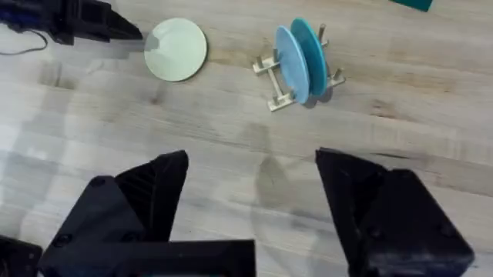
> So which is further, the pale yellow plate seen at column 175, row 53 or the deeper teal plate seen at column 302, row 31?
Given the pale yellow plate seen at column 175, row 53 and the deeper teal plate seen at column 302, row 31, the farther one from the lens is the pale yellow plate.
> Is the breadth of the pale yellow plate seen at column 175, row 53 smaller than 70 mm? Yes or no?
no
